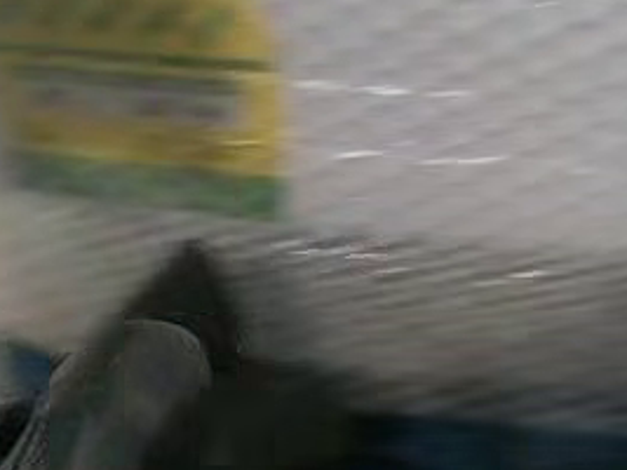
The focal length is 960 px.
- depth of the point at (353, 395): 27.1 cm
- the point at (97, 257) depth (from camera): 25.4 cm
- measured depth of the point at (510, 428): 27.9 cm
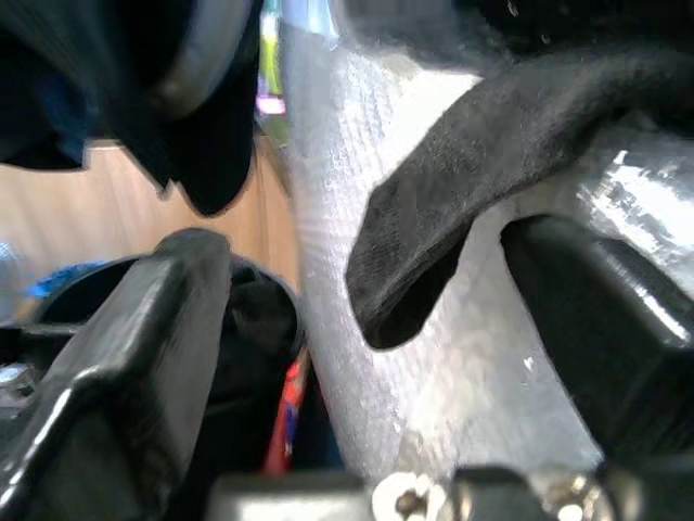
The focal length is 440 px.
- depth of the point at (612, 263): 7.1 cm
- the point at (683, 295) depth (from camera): 6.4 cm
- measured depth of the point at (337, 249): 24.3 cm
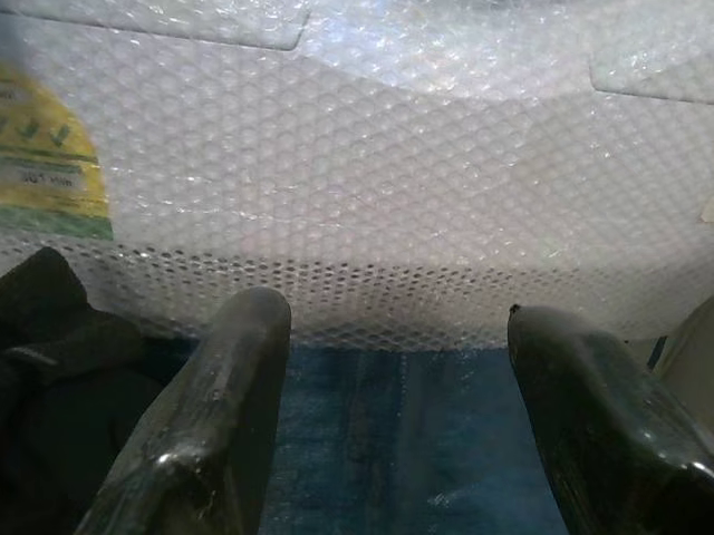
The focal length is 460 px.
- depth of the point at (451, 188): 22.6 cm
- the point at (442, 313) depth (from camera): 27.5 cm
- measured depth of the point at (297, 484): 33.9 cm
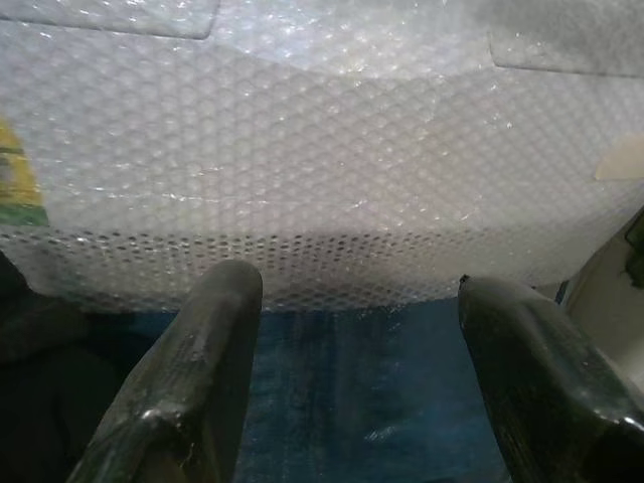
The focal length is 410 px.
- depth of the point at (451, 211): 25.3 cm
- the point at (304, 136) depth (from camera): 20.4 cm
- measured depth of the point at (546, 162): 25.2 cm
